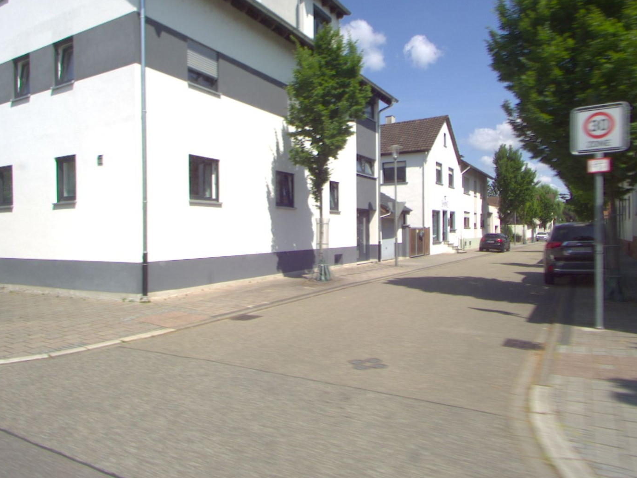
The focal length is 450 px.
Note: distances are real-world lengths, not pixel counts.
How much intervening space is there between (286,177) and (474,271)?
790cm

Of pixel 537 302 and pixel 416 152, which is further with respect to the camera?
pixel 416 152

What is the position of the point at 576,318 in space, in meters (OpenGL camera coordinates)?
(4.35, -1.30, -7.87)

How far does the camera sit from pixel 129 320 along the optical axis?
8127mm

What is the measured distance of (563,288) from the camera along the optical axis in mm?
12374

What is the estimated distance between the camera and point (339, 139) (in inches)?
487

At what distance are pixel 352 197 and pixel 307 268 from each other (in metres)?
4.60

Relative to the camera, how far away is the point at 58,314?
875 centimetres

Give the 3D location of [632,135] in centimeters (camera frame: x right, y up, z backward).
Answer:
(533, 169, -793)

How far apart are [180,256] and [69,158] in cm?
381

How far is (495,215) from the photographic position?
50893 millimetres

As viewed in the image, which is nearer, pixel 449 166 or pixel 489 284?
pixel 489 284

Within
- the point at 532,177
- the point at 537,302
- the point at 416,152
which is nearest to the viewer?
the point at 537,302

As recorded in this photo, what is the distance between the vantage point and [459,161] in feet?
119

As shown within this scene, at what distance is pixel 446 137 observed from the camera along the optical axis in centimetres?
3326

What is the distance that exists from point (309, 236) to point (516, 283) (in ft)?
22.7

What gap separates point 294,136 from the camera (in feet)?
43.1

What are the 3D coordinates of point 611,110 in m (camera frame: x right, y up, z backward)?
(5.27, 2.23, -8.36)

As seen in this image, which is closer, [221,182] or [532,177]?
[221,182]

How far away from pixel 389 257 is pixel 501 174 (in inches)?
935

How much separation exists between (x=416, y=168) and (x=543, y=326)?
2336 centimetres

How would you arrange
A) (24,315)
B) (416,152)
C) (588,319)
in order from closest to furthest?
(588,319) → (24,315) → (416,152)

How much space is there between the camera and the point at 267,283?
13.4 metres
